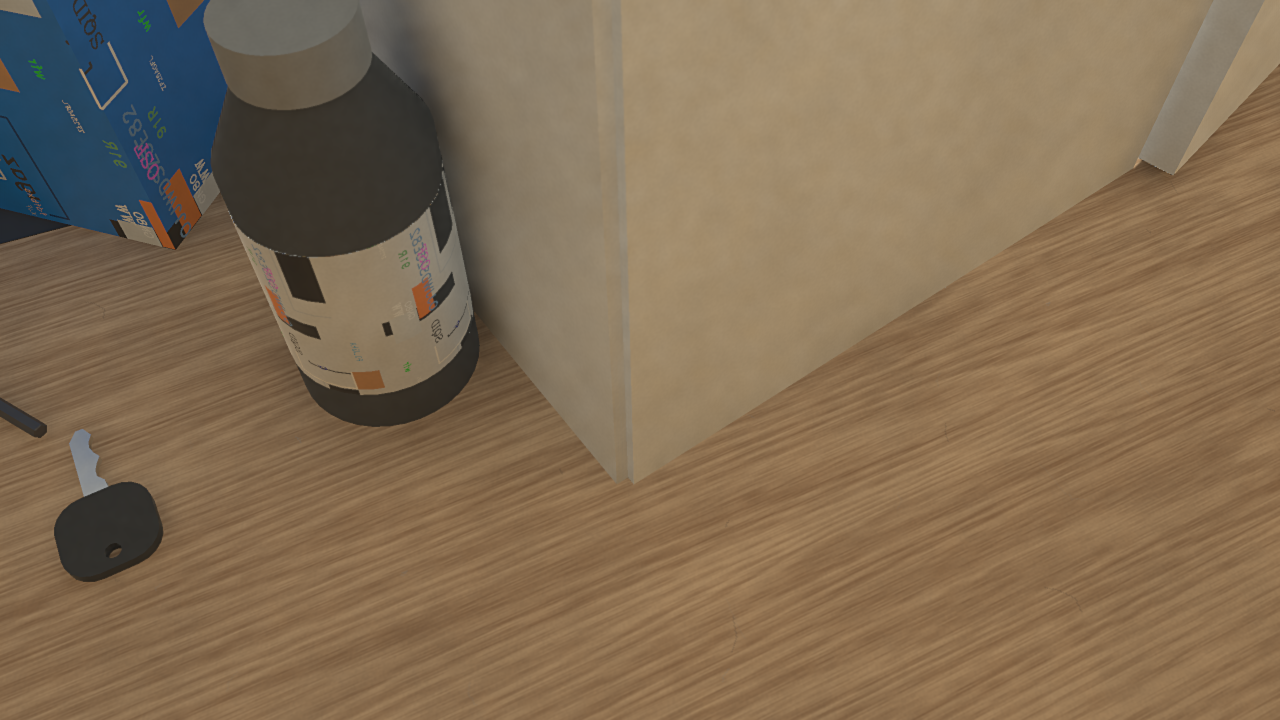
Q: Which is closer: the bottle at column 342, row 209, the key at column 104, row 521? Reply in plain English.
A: The bottle is closer to the camera.
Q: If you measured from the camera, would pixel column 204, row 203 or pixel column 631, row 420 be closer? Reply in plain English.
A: Pixel column 631, row 420, I think.
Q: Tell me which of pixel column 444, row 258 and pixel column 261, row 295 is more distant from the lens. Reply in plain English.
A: Pixel column 261, row 295.
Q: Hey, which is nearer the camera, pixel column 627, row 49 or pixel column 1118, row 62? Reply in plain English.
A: Pixel column 627, row 49 sits closer.
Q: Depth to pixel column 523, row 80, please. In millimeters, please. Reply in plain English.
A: Depth: 199 mm.
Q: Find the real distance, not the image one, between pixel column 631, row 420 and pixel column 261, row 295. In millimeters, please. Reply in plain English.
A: Roughly 130 mm.
